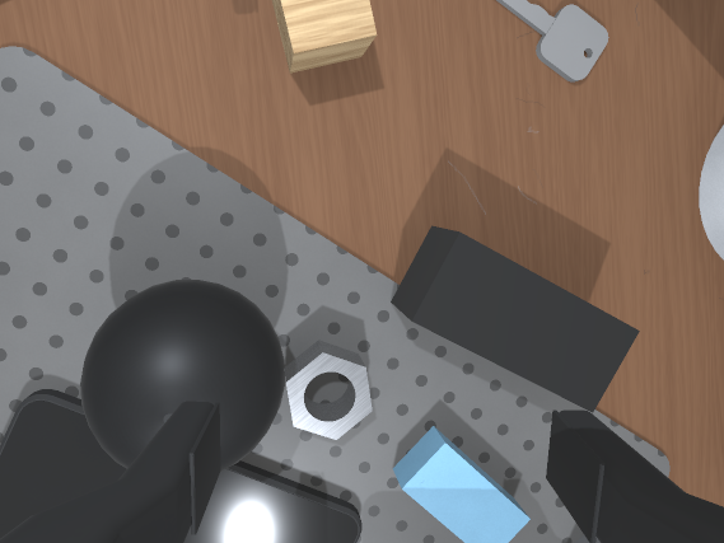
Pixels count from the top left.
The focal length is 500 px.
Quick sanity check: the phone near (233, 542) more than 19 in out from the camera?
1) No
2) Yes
1

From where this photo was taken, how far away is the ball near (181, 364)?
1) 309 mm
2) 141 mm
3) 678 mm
2

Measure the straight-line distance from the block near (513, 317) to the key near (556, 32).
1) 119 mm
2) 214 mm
1

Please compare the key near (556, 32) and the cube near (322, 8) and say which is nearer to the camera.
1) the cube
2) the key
1

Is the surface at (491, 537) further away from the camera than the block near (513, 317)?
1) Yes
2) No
1

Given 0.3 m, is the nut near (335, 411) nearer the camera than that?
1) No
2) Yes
2

